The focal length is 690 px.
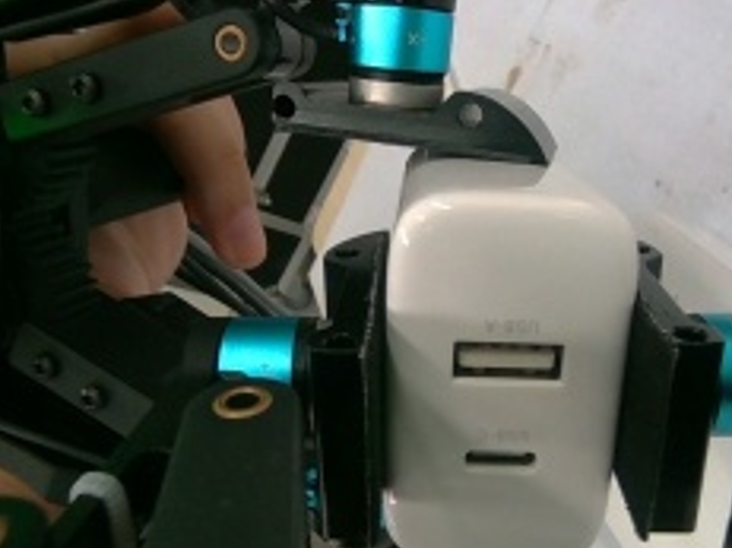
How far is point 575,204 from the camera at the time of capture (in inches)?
3.19

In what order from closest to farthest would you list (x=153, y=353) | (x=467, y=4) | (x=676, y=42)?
1. (x=153, y=353)
2. (x=676, y=42)
3. (x=467, y=4)

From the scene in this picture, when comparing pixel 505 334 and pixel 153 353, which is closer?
pixel 505 334

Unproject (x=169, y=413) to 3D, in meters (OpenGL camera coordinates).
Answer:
(-0.022, -0.015, -0.079)

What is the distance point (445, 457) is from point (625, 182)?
223mm

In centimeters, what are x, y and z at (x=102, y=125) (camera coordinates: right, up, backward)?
(-4.7, 2.7, -12.6)

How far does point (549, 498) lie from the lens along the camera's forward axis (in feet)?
0.30

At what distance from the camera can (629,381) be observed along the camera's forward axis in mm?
87

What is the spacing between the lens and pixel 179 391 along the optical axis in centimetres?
8.3

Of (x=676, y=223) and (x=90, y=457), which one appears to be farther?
(x=676, y=223)

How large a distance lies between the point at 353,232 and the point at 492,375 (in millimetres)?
433

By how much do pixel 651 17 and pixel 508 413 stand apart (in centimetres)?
26.5

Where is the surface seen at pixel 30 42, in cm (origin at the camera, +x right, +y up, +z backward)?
(-6.3, 4.4, -13.2)

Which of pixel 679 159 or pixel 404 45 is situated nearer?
pixel 404 45

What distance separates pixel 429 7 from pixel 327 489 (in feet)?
0.23

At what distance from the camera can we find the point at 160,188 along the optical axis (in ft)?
0.57

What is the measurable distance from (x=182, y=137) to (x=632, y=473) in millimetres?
128

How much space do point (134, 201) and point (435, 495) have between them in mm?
111

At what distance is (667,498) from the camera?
0.08 m

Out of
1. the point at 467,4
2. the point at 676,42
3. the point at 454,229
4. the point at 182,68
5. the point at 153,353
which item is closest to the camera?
the point at 454,229

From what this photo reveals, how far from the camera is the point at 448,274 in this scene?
8.4cm

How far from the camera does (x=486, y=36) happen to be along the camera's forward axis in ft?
1.36

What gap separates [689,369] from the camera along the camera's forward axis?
7.5 cm
